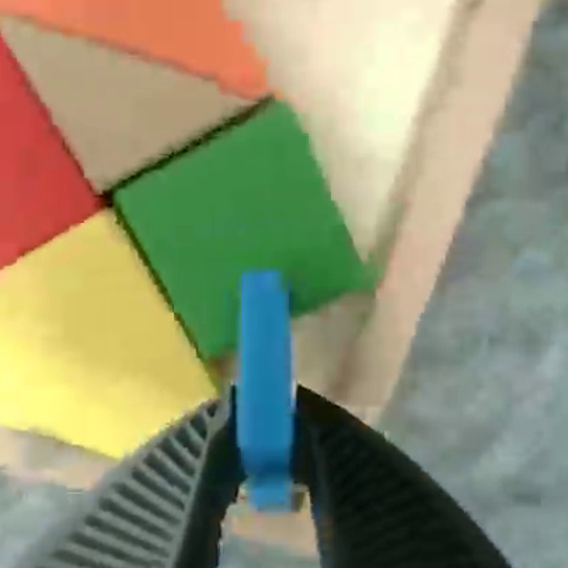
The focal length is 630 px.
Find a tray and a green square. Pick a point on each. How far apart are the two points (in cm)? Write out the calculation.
Tray: at (460, 156), depth ≈ 11.2 cm
Green square: at (247, 211), depth ≈ 11.4 cm
Difference in the image plane ≈ 3.9 cm
Depth difference = 11.4 - 11.2 = 0.2 cm
Total distance = √(difference in the image plane² + depth difference²) = √(3.9² + 0.2²) = 3.9 cm
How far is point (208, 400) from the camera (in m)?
0.12
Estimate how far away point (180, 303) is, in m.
0.12
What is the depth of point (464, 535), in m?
0.09
